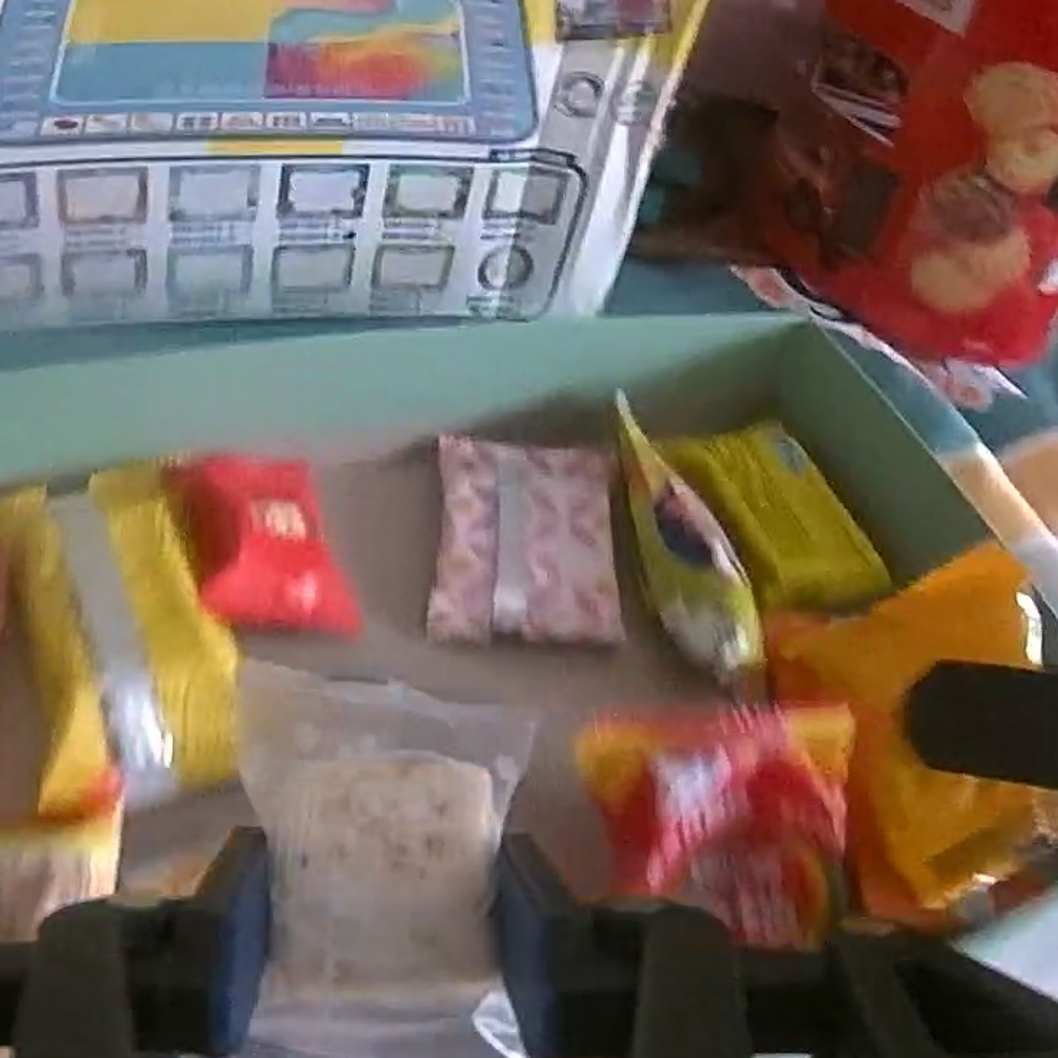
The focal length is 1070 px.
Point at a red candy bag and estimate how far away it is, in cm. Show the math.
Location: (265, 561)
Edges: (195, 565), (322, 537)
Apparent size = sqrt((322 - 195)**2 + (565 - 537)**2) = 130 px
Physical size ~ 3.9 cm
Distance = focal length * physical size / apparent size = 1070 * 3.9 / 130 = 32.1 cm
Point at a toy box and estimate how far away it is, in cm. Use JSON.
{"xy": [193, 22], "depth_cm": 31.6}
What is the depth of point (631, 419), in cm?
36.5
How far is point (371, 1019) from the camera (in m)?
0.140
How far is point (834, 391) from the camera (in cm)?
37.6
